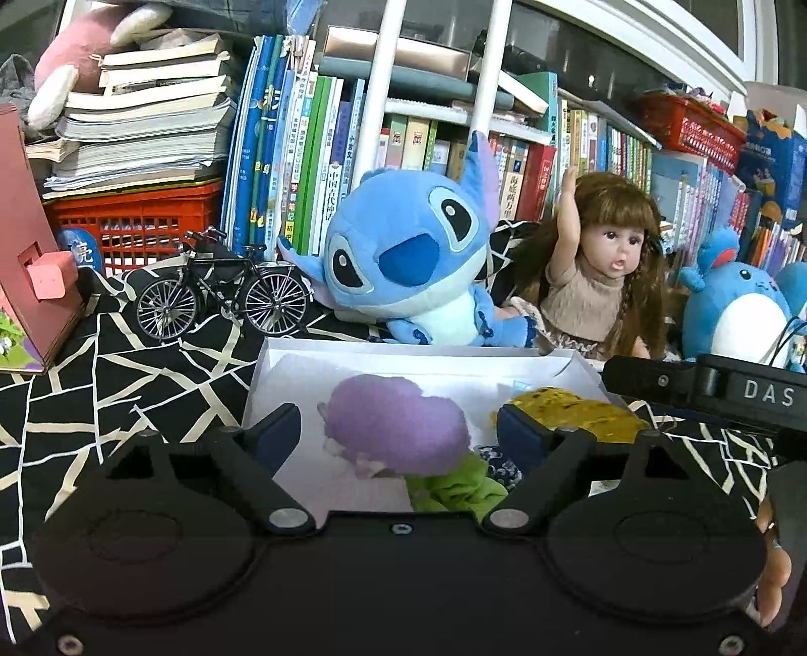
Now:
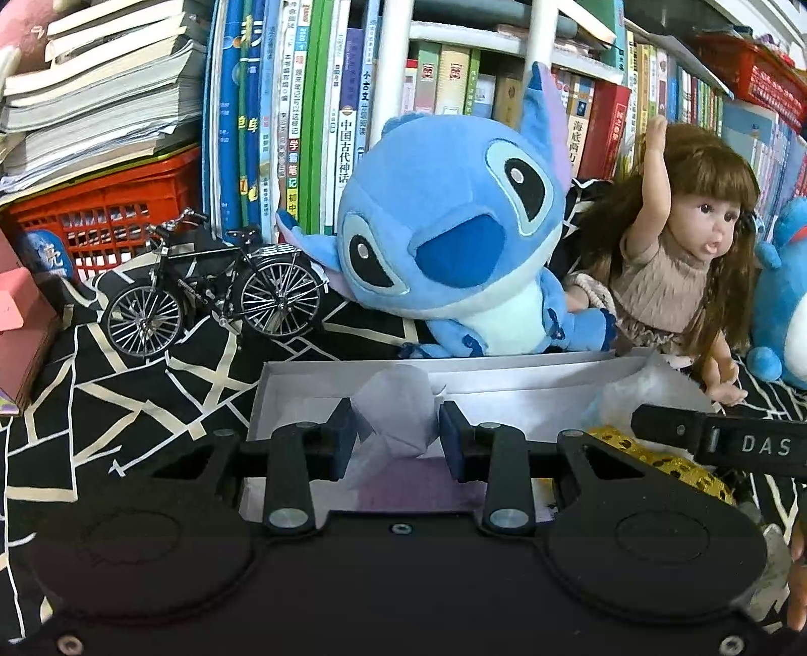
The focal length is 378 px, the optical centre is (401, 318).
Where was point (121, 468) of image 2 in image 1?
[141, 410]
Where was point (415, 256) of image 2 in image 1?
[378, 262]
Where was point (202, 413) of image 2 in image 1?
[210, 377]
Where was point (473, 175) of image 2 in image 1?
[420, 209]
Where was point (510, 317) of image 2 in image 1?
[449, 317]
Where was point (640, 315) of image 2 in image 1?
[563, 326]
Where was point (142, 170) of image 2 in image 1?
[179, 191]
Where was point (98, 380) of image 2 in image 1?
[119, 353]
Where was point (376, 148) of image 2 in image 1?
[354, 191]
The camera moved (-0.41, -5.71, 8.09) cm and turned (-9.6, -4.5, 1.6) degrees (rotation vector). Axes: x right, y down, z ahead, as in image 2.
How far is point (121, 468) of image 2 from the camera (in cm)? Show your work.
Same point in image 1: (141, 410)
Lens distortion: too large to triangulate
Depth by eye ≈ 16.8 cm
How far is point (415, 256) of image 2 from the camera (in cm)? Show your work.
Same point in image 1: (378, 262)
Lens distortion: small
Corrected for the turn = (378, 262) rotated by (9.6, 4.5, -1.6) degrees = (405, 195)
Disparity in y = 195 - 256 = -61 px
Pixels from centre = 195 - 318 = -123 px
Depth = (focal length · move down - pixels from centre · move ahead) / disparity = (378 · (-5.71) - (-123) · 8.09) / (-61) = (-2158.38 - (-995.07)) / (-61) = -1163.31 / (-61) = 19.1 cm
